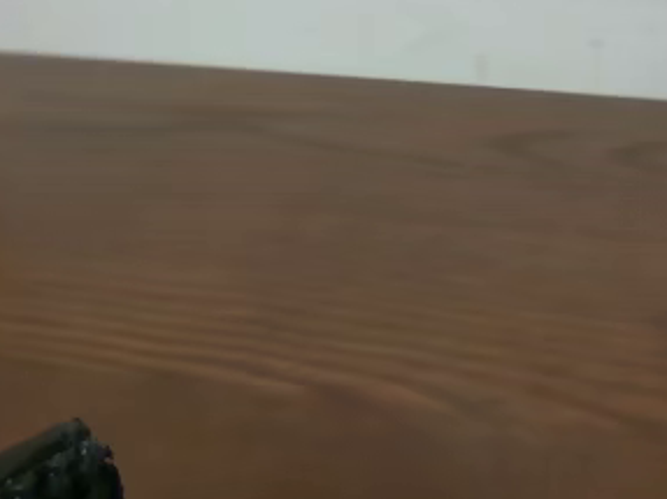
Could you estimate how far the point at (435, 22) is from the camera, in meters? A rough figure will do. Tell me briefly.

The point at (435, 22) appears at a camera distance of 0.58 m.

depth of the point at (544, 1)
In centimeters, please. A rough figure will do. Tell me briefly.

The point at (544, 1) appears at a camera distance of 55 cm.

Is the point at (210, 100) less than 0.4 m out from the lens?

no

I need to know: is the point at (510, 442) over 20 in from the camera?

no

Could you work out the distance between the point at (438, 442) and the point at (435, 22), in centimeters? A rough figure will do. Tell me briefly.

The estimated distance from the point at (435, 22) to the point at (438, 442) is 38 cm.

